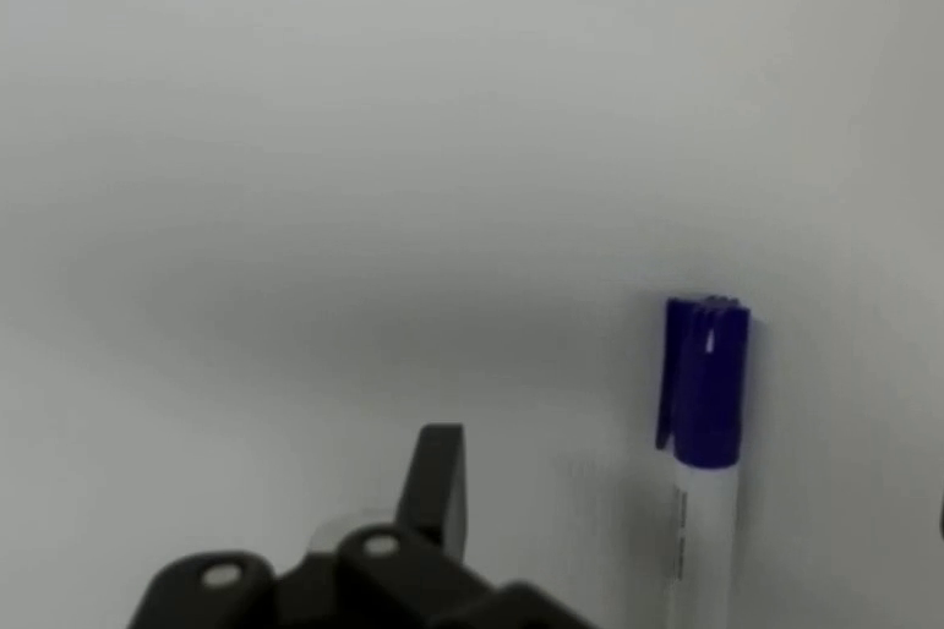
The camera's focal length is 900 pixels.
Input: The blue cap: how wide? Give it in mm.
Output: 19
Input: Need the blue cap's length. Give it in mm.
Output: 39
